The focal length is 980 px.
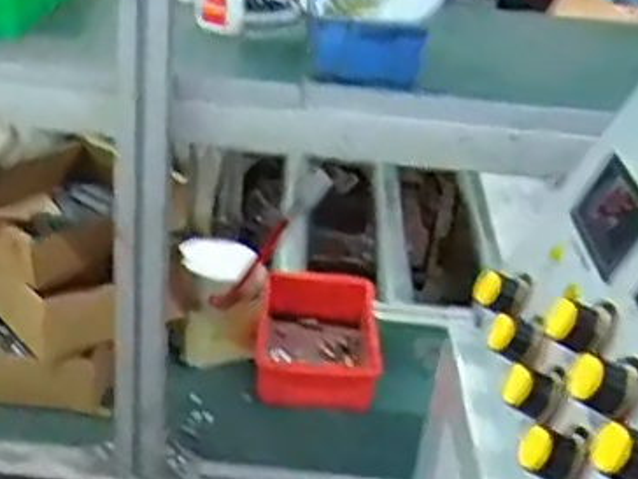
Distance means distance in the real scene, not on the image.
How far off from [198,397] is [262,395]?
0.220 feet

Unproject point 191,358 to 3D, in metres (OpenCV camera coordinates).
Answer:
(-0.139, 0.130, 1.062)

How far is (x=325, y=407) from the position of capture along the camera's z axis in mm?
1032

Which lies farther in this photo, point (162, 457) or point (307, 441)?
point (307, 441)

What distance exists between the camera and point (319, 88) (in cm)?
77.6

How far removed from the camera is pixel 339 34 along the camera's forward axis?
75.4 cm

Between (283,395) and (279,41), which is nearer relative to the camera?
(279,41)

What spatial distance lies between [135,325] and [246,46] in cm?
26.5

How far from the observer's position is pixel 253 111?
2.593 feet

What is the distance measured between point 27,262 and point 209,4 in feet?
0.98

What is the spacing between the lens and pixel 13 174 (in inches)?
42.46

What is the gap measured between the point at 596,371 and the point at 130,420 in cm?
56.1

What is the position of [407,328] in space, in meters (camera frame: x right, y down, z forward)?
(0.106, 0.108, 1.187)

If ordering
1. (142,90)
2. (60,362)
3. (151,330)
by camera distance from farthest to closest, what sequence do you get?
(60,362)
(151,330)
(142,90)

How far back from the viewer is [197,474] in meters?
0.93

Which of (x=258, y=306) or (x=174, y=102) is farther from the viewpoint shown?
(x=258, y=306)

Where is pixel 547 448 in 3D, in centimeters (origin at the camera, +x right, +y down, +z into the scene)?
(9.9, 9.0, 43.1)

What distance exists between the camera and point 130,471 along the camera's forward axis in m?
0.90

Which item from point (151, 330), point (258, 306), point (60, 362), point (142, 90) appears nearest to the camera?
point (142, 90)

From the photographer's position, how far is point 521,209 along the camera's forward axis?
1.44 m

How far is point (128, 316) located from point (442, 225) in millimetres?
1120

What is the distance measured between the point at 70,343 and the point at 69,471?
0.12m

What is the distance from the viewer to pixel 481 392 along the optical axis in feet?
1.82
